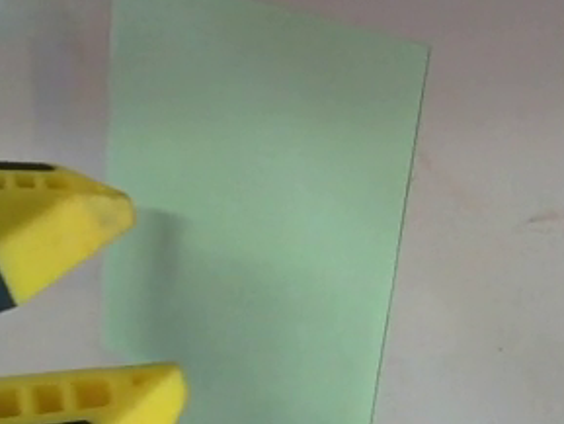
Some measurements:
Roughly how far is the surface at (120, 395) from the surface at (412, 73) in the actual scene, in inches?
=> 4.8
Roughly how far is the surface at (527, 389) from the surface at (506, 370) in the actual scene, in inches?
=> 0.3
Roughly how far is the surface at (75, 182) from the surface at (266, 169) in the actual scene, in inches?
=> 3.4
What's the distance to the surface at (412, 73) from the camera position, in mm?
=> 212
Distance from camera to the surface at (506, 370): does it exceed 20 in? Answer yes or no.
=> No
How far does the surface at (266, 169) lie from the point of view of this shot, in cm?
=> 27.5
